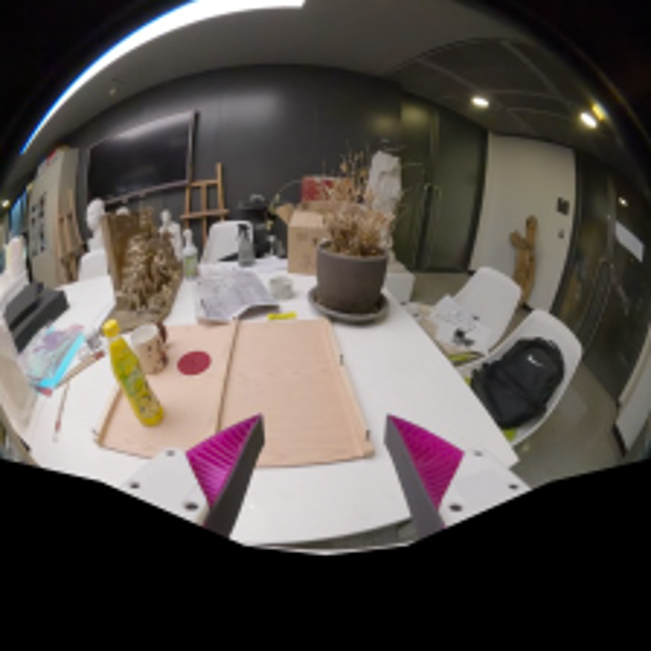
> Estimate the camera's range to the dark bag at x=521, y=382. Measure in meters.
~0.764 metres
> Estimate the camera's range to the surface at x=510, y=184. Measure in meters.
~2.559 metres
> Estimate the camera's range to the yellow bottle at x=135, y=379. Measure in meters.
~0.337 metres
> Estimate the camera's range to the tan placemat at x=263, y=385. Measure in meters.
~0.537 metres
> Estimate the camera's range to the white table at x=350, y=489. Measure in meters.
~0.347 metres
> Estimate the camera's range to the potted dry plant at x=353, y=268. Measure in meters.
~0.702 metres
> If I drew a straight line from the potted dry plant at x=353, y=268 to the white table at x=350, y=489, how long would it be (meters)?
~0.554 metres
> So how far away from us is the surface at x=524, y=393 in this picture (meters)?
~0.728 metres
